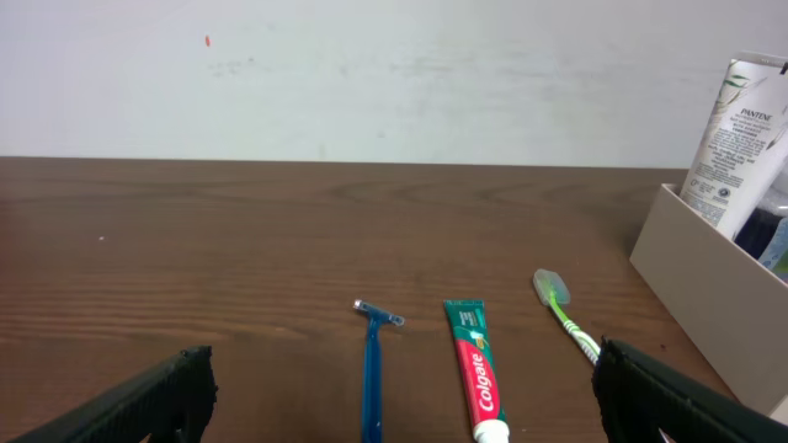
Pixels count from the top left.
Question: Measure the sideways offset of the white tube at (743, 151) from the jaws.
[A] left by 273 millimeters [B] right by 273 millimeters
Answer: [B]

Question: Am I, at my fingertips, closer than 760 millimeters to the green toothbrush at (550, 288)?
[A] Yes [B] No
Answer: [A]

Question: What's the horizontal offset of the blue razor from the tool tip in this view?
Answer: Left by 14 millimeters

